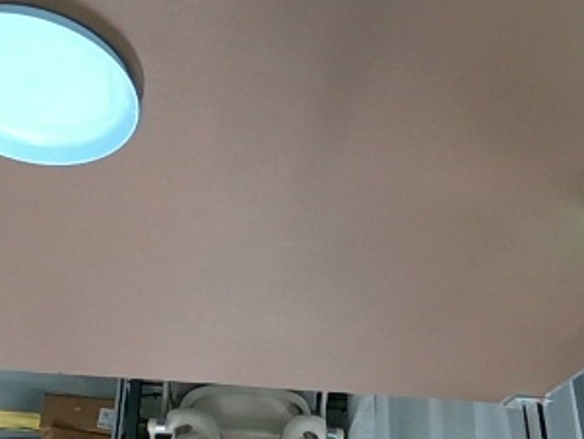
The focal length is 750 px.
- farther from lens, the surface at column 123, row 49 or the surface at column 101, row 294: surface at column 101, row 294
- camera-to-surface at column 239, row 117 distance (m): 0.70
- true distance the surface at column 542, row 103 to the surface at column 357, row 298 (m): 0.40
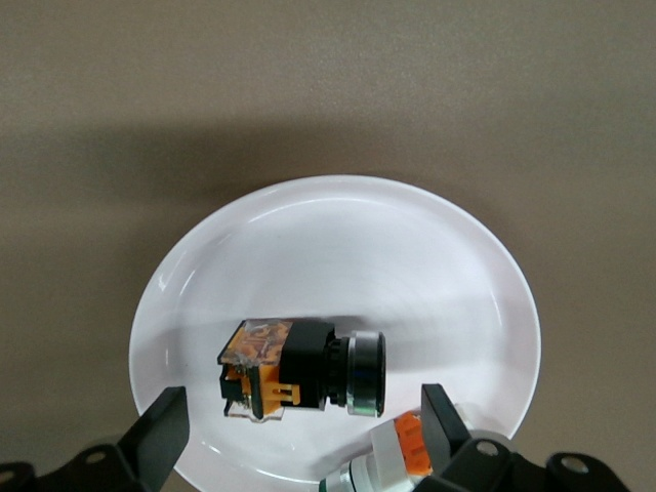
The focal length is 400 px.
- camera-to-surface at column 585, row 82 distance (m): 0.16
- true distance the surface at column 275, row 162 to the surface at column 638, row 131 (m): 0.16
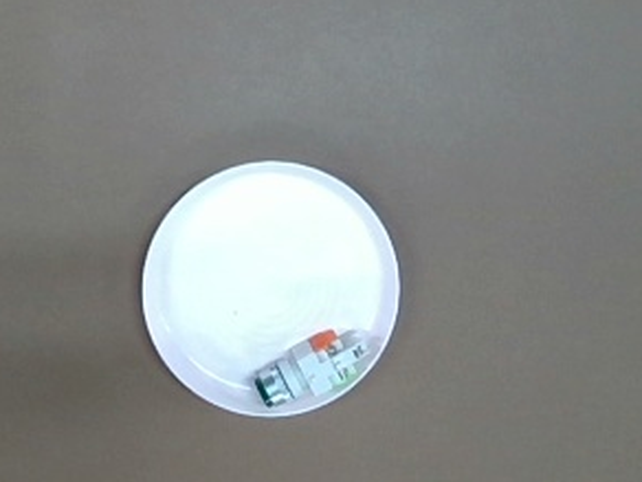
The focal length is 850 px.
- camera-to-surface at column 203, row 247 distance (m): 0.61
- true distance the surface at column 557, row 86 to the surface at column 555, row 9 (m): 0.06
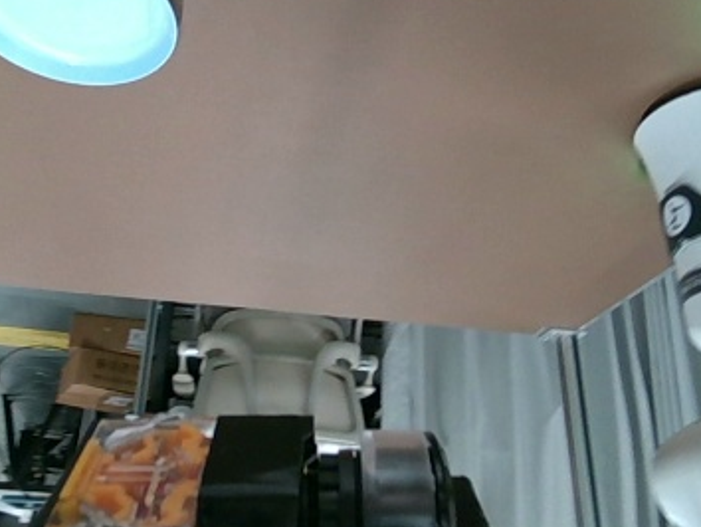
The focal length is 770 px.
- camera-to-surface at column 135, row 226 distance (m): 1.04
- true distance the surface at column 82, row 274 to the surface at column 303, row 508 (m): 1.15
